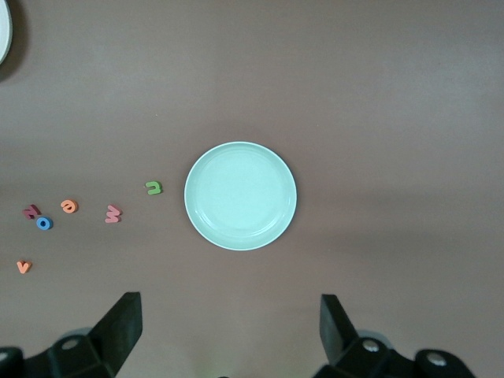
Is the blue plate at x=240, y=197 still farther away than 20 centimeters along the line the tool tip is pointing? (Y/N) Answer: Y
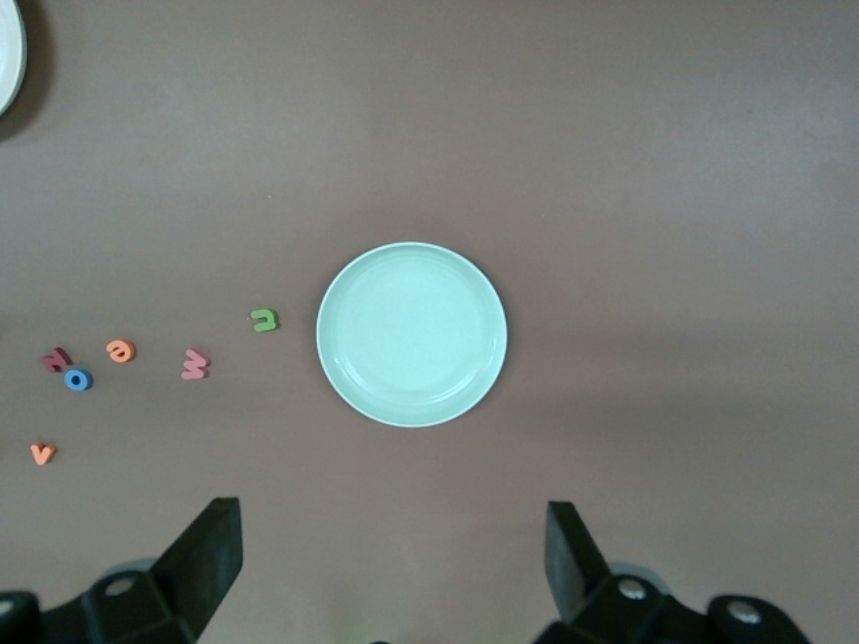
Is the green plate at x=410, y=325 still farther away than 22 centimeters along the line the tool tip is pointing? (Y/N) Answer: Y
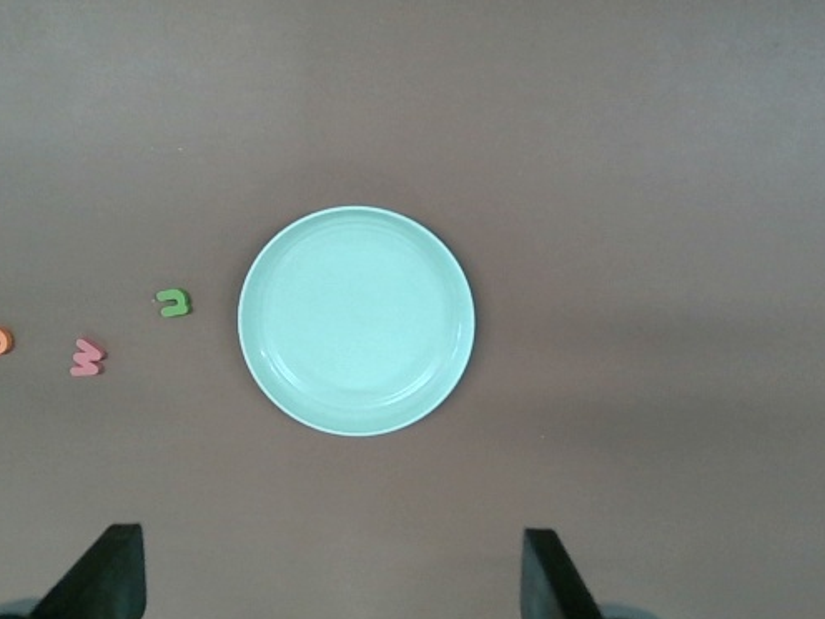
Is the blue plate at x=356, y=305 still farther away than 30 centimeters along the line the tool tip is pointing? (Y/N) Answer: Y
